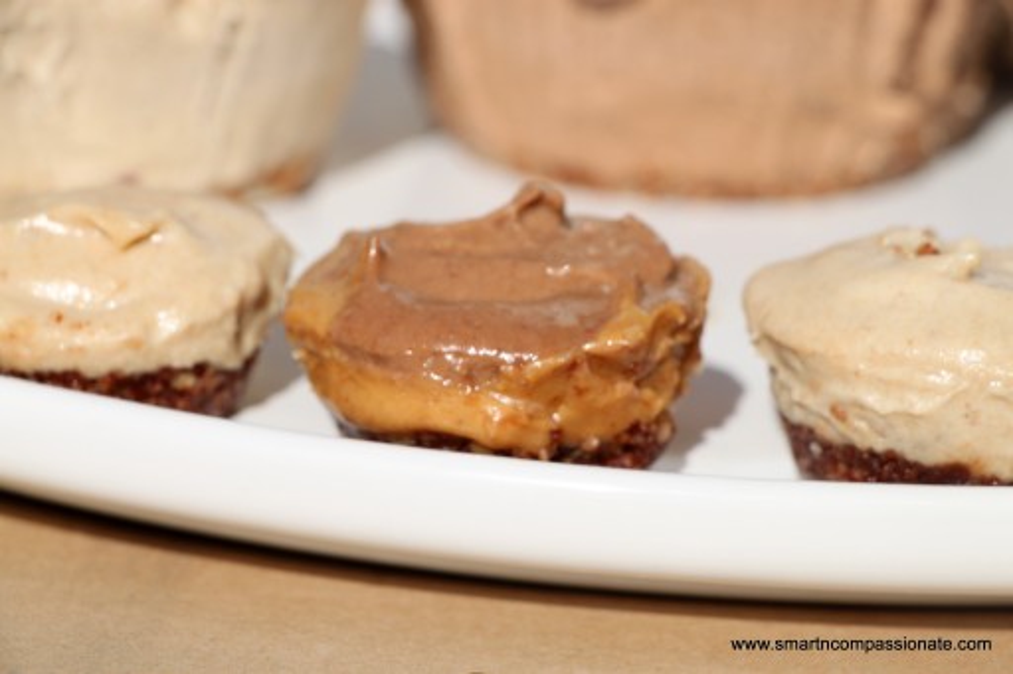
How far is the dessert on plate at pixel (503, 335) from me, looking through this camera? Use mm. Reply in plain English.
Its depth is about 270mm.
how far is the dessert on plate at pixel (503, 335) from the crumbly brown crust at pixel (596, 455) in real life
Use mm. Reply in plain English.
18mm
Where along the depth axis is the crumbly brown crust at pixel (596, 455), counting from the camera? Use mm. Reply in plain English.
Estimated at 276mm.
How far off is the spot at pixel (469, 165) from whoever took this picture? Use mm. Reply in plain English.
Its depth is about 396mm.
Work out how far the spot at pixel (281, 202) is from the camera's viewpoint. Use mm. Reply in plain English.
It's 374mm away.
